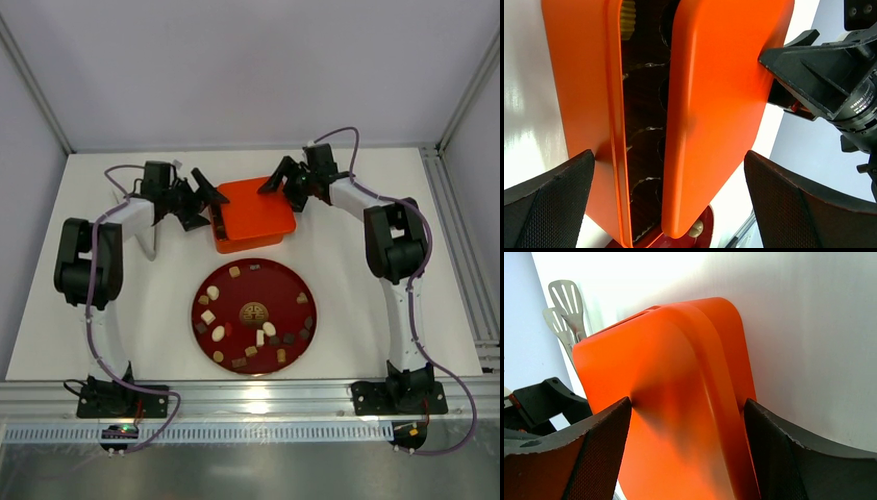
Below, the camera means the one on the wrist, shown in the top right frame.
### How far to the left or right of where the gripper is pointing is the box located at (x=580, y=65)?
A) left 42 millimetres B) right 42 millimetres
A)

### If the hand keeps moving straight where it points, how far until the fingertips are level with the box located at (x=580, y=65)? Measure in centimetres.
1.9 centimetres

